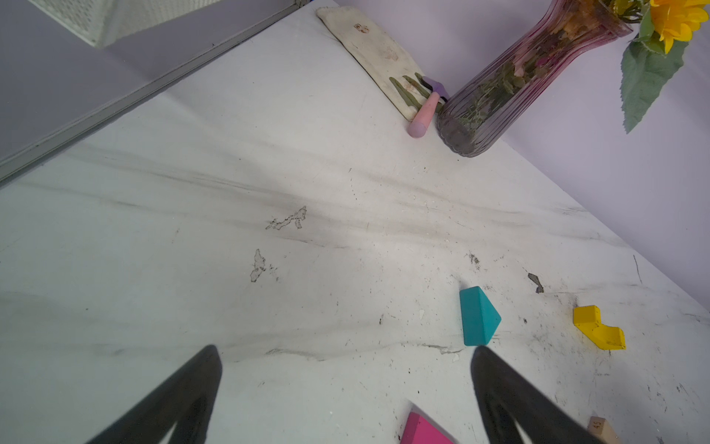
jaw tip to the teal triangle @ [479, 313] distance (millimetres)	235
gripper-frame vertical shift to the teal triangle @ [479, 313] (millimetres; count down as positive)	122
